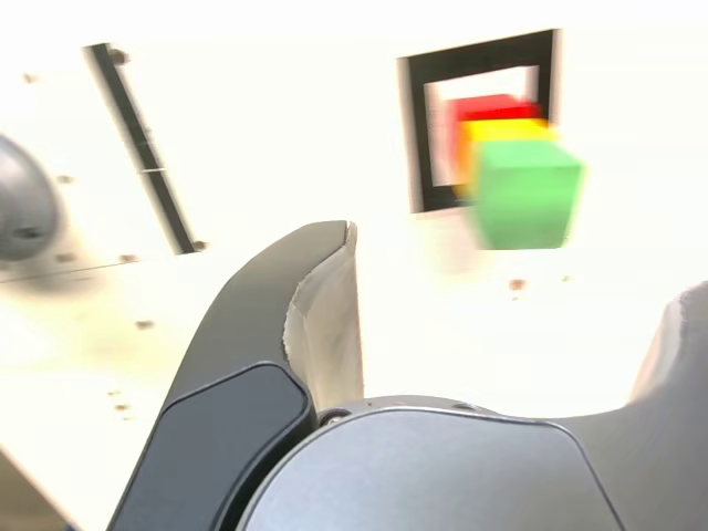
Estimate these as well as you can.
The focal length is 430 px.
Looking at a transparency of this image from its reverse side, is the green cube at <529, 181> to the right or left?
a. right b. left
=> b
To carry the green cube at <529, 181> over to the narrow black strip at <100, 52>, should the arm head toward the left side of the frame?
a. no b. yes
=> b
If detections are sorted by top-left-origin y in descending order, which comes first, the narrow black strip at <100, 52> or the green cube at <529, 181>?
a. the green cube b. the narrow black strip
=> a
